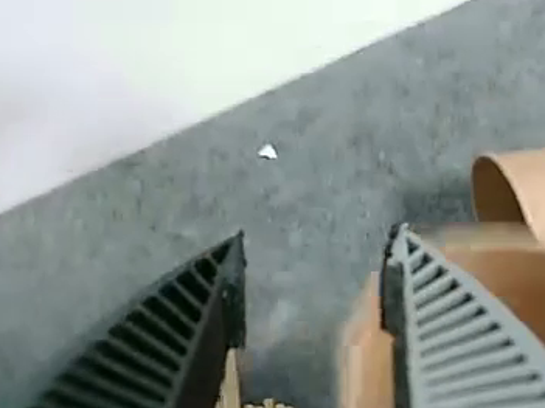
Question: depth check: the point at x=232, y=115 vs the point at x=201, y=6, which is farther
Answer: the point at x=232, y=115

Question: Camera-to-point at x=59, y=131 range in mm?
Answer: 430 mm

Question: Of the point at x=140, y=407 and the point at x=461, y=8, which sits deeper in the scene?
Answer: the point at x=461, y=8

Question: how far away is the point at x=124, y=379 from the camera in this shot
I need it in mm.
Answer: 98 mm

